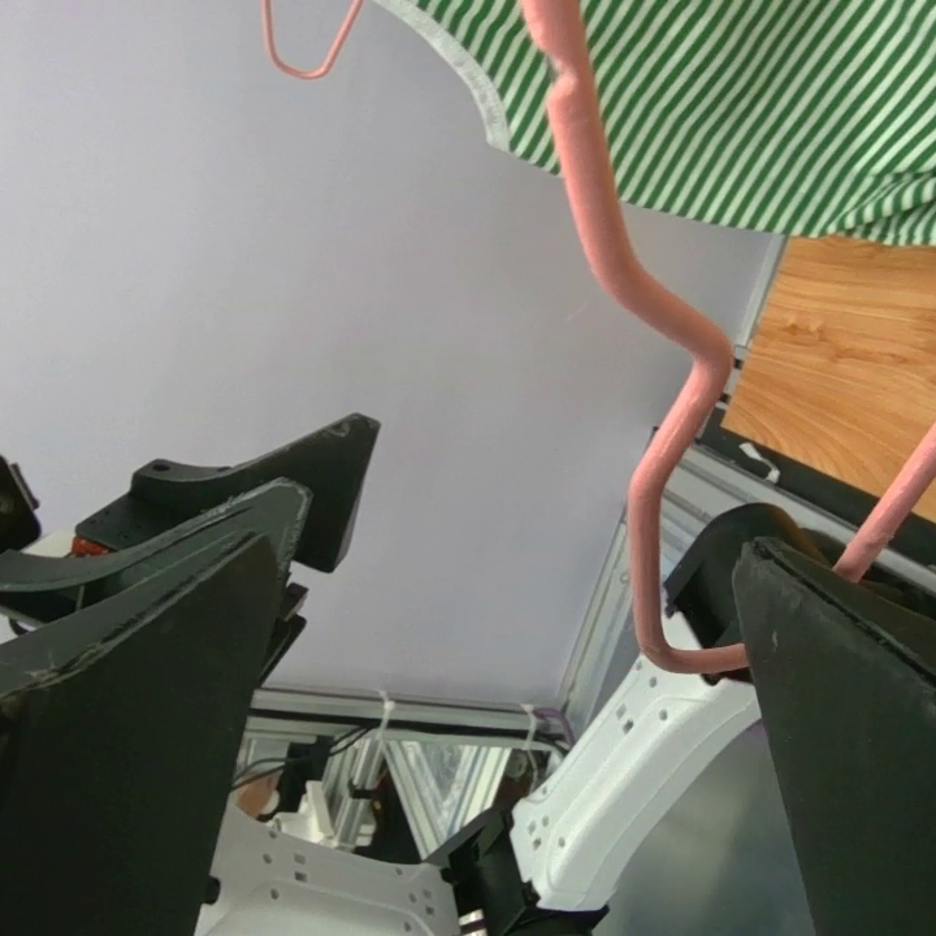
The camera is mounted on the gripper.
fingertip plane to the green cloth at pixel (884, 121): 34.9 cm
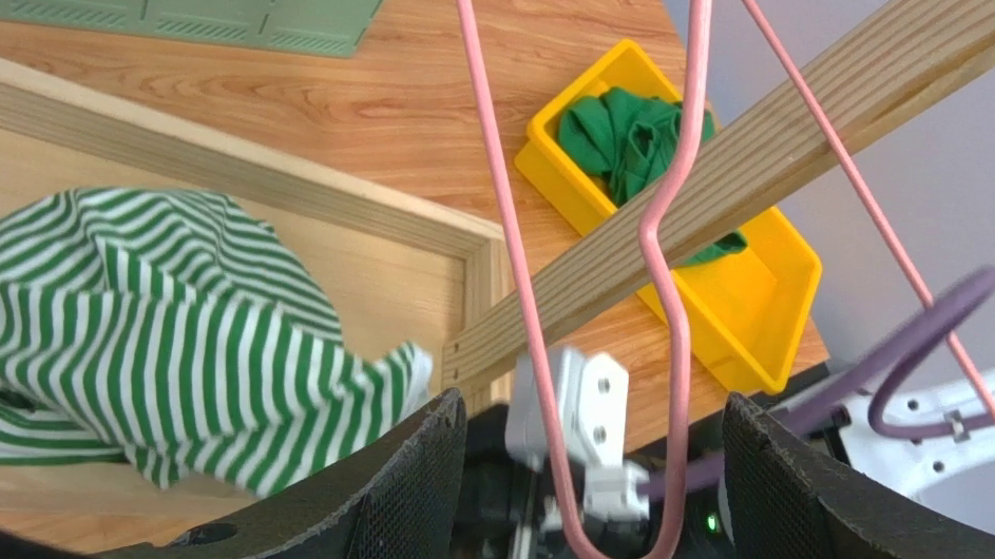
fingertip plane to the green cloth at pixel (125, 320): 11.9 cm
